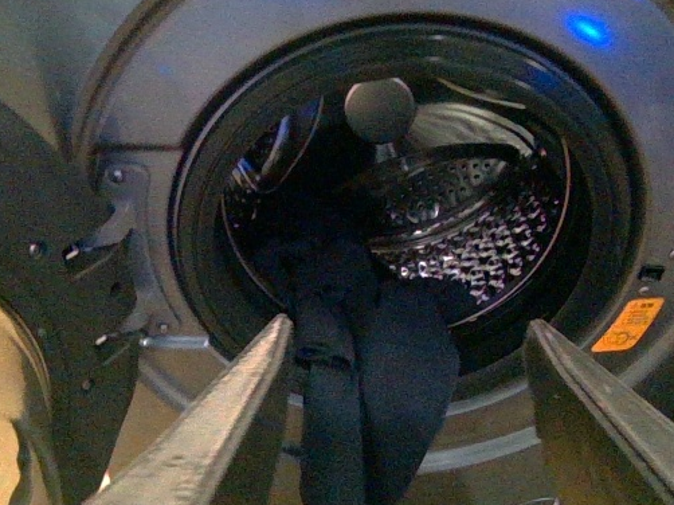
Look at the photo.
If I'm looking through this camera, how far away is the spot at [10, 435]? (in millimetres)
280
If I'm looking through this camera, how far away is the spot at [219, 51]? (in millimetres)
337
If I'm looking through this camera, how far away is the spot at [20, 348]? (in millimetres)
323
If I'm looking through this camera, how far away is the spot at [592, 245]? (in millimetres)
432
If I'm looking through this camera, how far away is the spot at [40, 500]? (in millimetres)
303
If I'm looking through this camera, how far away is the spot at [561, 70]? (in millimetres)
339
